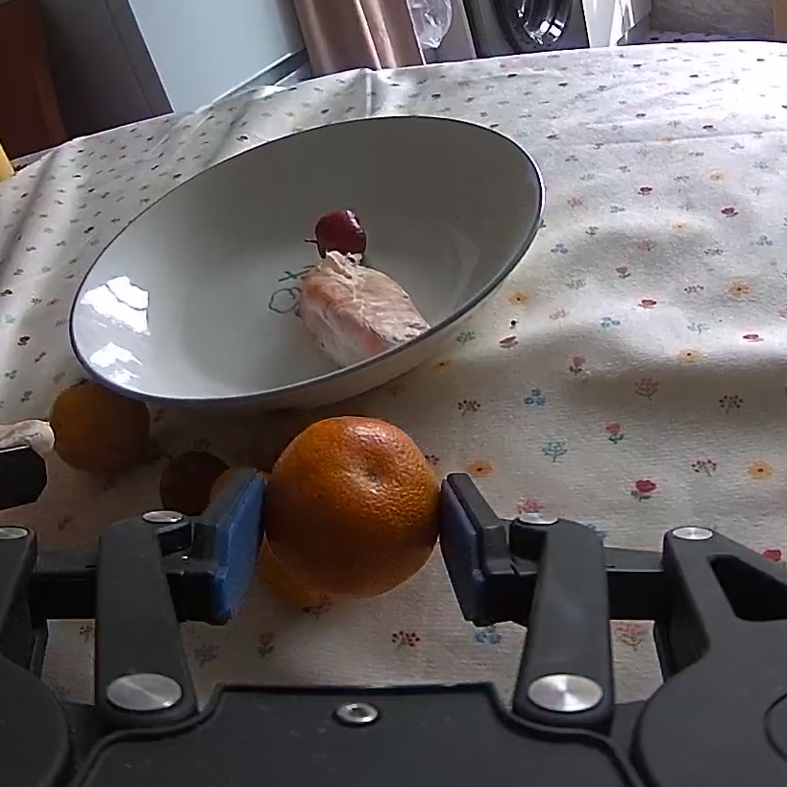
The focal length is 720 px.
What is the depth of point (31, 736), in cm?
4.7
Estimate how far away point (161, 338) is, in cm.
30.6
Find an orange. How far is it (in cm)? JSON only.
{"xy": [354, 493], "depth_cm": 13.0}
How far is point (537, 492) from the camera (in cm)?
20.6
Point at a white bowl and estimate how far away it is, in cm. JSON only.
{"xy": [183, 310], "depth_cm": 32.6}
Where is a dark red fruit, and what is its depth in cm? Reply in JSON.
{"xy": [337, 233], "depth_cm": 31.0}
